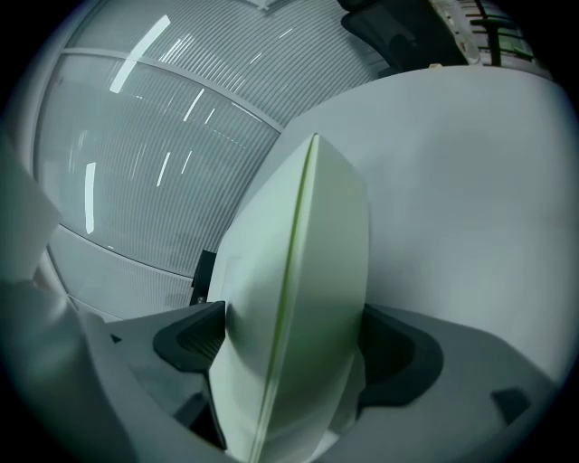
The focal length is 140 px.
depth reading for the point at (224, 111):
0.41 m
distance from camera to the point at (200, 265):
0.47 m
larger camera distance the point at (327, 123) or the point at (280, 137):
the point at (280, 137)
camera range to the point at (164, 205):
0.51 m
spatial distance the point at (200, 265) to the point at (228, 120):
0.60 m
